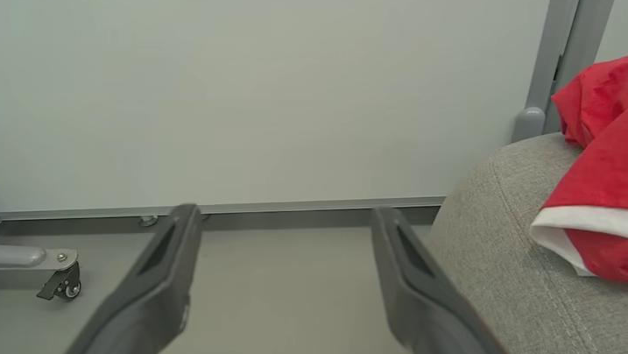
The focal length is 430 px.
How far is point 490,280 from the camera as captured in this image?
1.047 ft

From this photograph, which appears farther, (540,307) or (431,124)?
(431,124)

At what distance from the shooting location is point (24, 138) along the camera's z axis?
682 millimetres

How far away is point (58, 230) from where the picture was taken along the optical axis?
2.763ft

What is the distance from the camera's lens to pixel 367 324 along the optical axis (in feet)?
2.096

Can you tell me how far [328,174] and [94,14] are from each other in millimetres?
431

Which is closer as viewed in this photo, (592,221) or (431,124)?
(592,221)

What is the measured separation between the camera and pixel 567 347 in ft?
0.818

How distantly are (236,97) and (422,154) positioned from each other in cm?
30.7

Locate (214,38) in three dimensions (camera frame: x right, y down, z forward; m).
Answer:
(-0.141, -0.196, 0.596)

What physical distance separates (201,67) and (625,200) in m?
0.532

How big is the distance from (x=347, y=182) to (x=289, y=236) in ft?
0.515

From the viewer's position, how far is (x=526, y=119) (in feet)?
2.166

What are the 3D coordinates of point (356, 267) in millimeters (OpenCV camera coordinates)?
(69, 153, 732)

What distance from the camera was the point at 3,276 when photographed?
2.403 ft

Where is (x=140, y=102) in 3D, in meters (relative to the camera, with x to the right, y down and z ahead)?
(-0.272, -0.116, 0.650)

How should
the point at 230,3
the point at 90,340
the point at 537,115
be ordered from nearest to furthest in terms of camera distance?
the point at 90,340 < the point at 230,3 < the point at 537,115

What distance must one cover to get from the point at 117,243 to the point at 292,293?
1.232 ft

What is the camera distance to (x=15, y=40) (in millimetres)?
589

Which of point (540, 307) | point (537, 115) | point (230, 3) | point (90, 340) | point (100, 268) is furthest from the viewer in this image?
point (100, 268)

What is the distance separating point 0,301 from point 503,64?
903mm

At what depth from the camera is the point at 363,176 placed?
0.730 meters

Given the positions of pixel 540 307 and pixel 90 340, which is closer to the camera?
pixel 90 340
